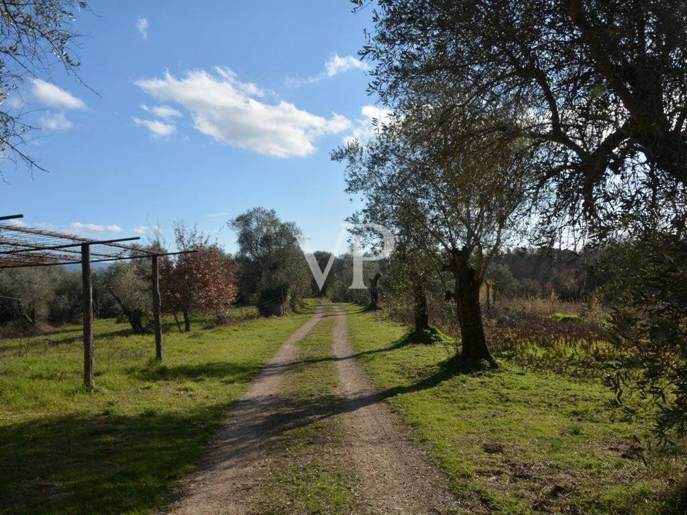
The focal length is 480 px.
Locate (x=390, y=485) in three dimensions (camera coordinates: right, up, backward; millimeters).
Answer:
(562, -2753, -5734)

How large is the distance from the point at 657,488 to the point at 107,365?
13.6 m

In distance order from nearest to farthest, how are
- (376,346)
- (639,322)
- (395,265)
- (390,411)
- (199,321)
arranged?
1. (639,322)
2. (390,411)
3. (395,265)
4. (376,346)
5. (199,321)

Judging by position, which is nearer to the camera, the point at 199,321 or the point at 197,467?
the point at 197,467

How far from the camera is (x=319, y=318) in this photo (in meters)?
39.2

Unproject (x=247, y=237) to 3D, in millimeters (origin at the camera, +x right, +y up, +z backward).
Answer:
(-11054, 2349, -54625)

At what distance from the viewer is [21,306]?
3619 centimetres

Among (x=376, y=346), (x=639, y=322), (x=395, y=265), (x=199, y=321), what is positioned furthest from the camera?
(x=199, y=321)

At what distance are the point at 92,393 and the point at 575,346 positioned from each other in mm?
13413

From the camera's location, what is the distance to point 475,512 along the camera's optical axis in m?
4.93

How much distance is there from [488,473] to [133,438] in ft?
18.4

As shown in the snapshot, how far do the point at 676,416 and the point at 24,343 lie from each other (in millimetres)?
29932

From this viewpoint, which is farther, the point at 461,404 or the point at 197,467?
the point at 461,404

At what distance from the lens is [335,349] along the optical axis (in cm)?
1927

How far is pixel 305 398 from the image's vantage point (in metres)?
10.8

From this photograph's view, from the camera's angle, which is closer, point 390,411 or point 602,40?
point 602,40

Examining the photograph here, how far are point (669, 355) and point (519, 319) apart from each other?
767 inches

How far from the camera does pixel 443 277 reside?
16.8 metres

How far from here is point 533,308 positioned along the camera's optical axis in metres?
26.4

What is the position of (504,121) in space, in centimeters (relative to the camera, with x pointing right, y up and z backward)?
(233, 197, -686)

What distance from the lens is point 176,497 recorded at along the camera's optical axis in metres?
5.55

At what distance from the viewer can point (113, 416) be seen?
9203 millimetres

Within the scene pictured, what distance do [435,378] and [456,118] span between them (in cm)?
781
